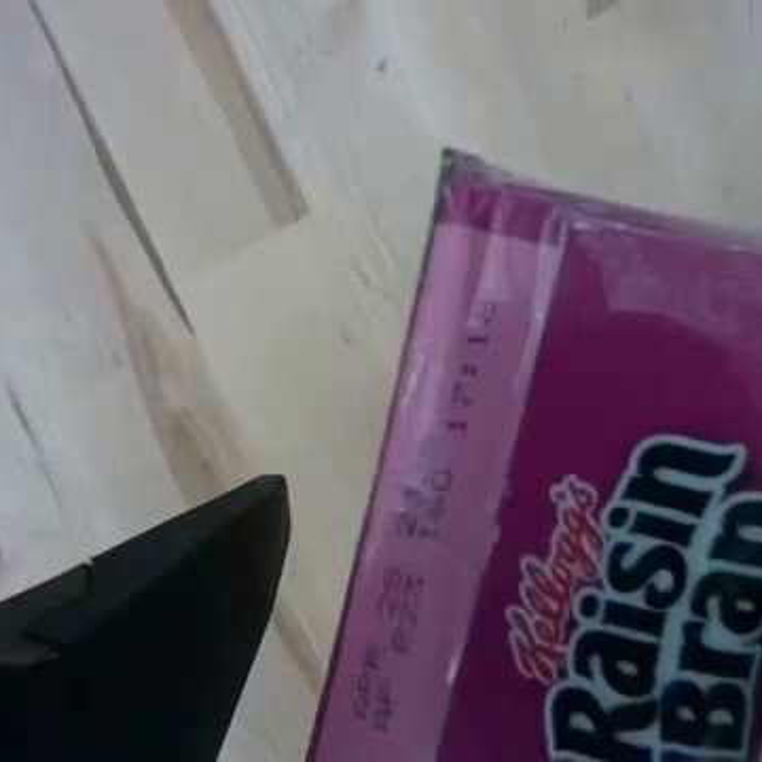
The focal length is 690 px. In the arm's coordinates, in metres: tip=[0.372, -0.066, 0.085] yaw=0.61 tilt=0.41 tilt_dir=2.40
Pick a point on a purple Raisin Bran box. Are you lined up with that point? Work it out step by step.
Purple Raisin Bran box: at (640, 352)
Spot straight below the gripper: (537, 506)
Offset right in the image ≈ 0.010 m
Offset up in the image ≈ 0.019 m
Image right, in the arm's axes = (cos(yaw), sin(yaw)) = (cos(0.61), sin(0.61)) = (0.820, 0.573)
Image up, in the arm's axes = (-sin(yaw), cos(yaw)) = (-0.573, 0.820)
Move = offset right × image right + offset up × image up = 0.010 × (0.820, 0.573) + 0.019 × (-0.573, 0.820) = (-0.003, 0.021) m
Target = tip + move = (0.372, -0.066) + (-0.003, 0.021) = (0.369, -0.045) m
Distance to move = √((-0.003)² + 0.021²) = 0.021 m
Lined up (within 0.02 m)? 0.021 ≥ 0.02, so no
